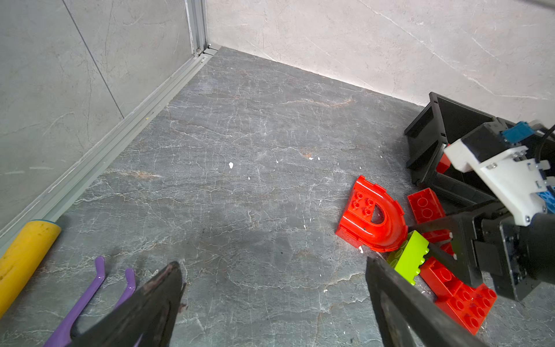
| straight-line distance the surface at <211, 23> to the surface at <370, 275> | 24 inches |
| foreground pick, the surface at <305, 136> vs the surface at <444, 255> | The surface at <444, 255> |
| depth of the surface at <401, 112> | 18 inches |
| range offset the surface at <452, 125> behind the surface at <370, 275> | 11 inches |
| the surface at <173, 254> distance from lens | 8 inches |
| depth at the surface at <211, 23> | 20 inches |
